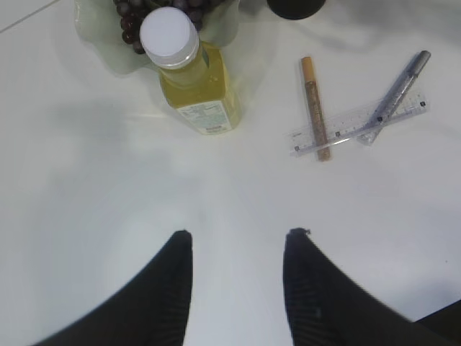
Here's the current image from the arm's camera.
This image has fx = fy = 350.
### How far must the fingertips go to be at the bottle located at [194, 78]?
20.1cm, roughly.

